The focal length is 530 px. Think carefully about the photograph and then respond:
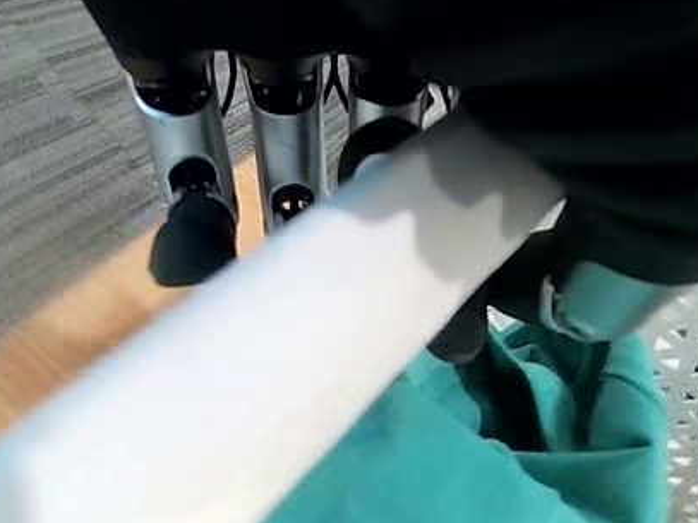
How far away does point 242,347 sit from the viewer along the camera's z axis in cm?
6.2

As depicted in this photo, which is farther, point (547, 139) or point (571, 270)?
point (571, 270)

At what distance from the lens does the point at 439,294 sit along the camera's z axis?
75 mm

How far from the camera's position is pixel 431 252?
75 millimetres

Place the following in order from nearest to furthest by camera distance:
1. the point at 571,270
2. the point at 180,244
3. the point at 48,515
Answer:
the point at 48,515 < the point at 571,270 < the point at 180,244

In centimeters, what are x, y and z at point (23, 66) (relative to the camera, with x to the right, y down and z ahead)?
(-46.5, -27.9, 77.0)

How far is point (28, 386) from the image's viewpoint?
0.704ft

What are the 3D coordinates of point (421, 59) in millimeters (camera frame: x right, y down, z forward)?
(9, -26, 69)

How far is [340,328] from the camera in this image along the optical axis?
0.219 ft

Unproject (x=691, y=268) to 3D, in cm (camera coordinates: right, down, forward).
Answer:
(4.9, 0.1, 7.8)

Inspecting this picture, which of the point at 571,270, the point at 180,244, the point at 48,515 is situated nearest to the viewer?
the point at 48,515

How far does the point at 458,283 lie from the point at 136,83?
0.273 ft

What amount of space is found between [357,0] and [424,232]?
0.031 m

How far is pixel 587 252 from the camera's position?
8.7 cm

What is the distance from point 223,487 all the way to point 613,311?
0.228ft

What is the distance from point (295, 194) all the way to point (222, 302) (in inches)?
3.71

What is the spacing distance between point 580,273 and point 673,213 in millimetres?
27

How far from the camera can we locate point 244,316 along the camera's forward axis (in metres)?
0.064

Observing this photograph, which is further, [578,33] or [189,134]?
[189,134]

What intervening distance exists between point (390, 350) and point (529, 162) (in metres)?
0.036

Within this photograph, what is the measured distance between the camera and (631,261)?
0.268 feet

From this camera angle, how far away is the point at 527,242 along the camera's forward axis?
4.07 inches
